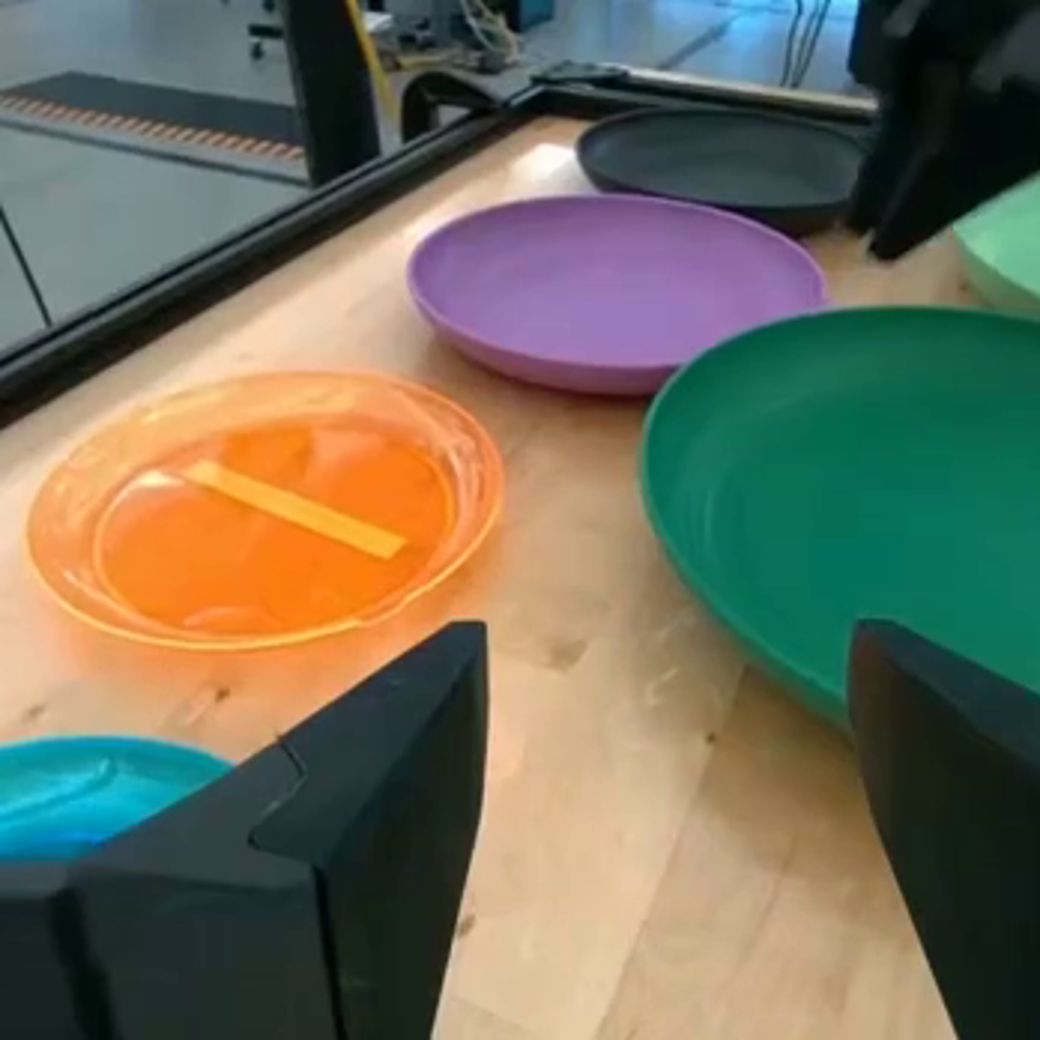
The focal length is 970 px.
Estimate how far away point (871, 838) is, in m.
0.244
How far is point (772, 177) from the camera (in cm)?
60.8
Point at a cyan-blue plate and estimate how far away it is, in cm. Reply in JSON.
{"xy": [22, 802], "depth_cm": 23.2}
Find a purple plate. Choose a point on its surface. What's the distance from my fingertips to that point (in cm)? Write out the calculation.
Where the fingertips would meet: at (668, 681), depth ≈ 11.0 cm
Purple plate: at (581, 288), depth ≈ 48.2 cm
Forward = object depth - fingertip depth = 48.2 - 11.0 = 37.2 cm
Right of the fingertips ≈ -0.9 cm
Down from the fingertips ≈ -13.0 cm
Distance = √(forward² + right² + down²) = √(37.2² + (-0.9)² + (-13.0)²) = 39.4 cm
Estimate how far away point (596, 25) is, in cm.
457.7
